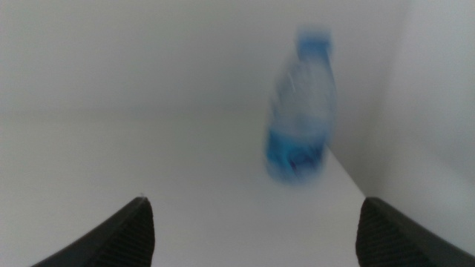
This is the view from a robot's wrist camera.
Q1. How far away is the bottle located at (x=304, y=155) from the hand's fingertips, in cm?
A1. 25

